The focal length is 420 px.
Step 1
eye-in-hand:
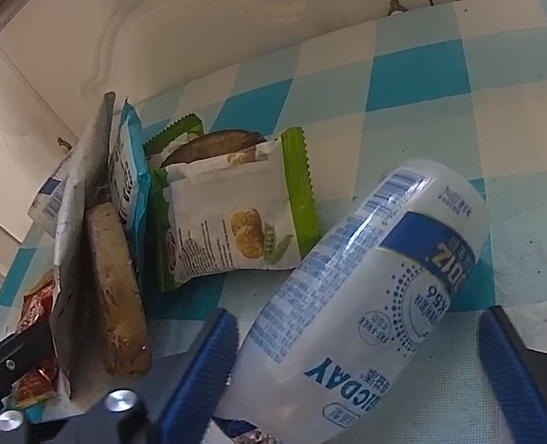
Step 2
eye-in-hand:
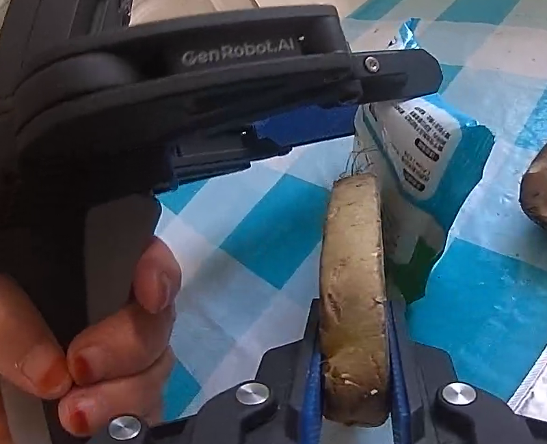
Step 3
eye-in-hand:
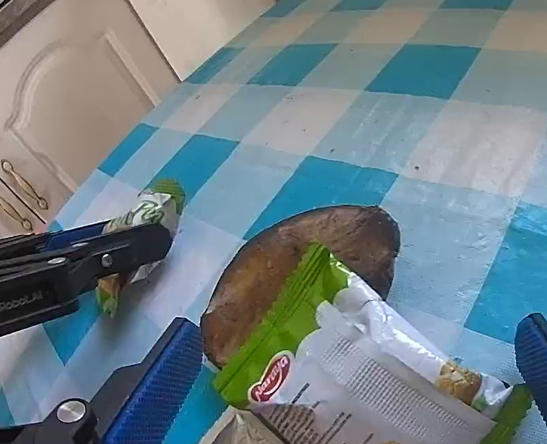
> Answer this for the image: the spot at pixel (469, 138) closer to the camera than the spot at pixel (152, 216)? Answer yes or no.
yes
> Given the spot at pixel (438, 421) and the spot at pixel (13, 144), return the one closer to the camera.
The closer one is the spot at pixel (438, 421).
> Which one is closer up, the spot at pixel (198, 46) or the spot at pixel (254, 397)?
The closer one is the spot at pixel (254, 397).
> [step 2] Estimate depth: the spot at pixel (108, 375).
About 116 millimetres from the camera.
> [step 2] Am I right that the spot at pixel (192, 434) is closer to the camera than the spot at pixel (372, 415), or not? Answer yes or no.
yes
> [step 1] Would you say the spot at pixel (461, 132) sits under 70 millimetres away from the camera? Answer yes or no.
no
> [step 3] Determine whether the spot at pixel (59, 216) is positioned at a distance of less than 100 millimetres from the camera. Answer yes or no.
no
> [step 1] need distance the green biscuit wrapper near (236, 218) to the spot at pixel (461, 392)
approx 100 millimetres
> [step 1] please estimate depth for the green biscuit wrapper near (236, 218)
About 161 millimetres.
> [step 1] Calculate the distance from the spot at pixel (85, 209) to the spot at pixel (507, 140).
It's about 184 millimetres.
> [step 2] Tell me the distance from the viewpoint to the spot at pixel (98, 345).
About 114 millimetres.
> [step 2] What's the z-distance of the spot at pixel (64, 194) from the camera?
That's 107 millimetres.
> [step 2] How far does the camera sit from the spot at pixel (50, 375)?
Maybe 107 millimetres.
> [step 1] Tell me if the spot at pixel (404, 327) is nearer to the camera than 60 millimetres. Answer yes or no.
no
